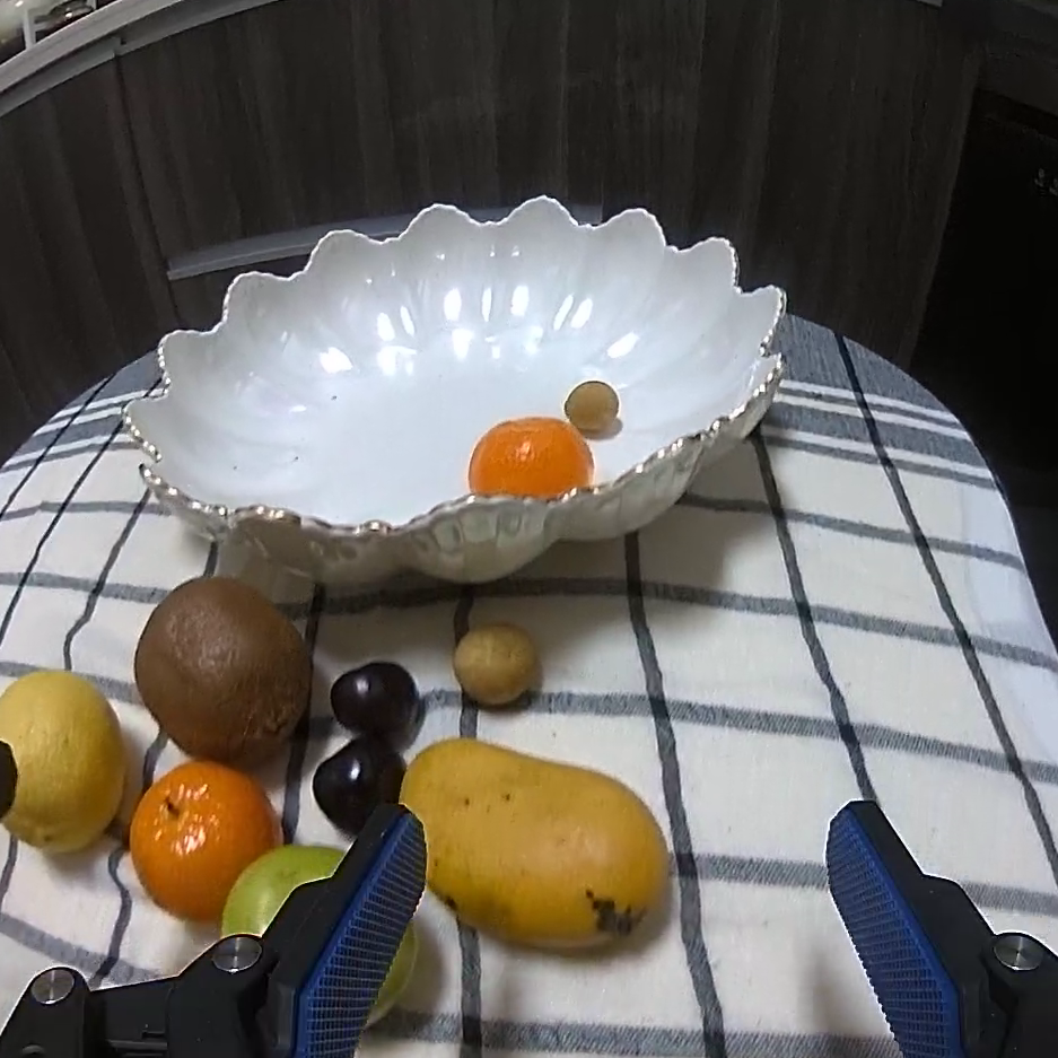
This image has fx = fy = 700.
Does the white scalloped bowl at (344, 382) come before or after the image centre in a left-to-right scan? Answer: before
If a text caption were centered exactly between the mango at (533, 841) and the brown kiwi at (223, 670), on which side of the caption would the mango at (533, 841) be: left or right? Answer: right
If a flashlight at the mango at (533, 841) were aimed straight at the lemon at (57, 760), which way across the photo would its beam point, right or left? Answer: left
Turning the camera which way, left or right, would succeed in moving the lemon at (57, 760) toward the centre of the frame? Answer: left
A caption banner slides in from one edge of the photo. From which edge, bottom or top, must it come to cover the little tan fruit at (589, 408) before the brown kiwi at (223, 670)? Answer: top
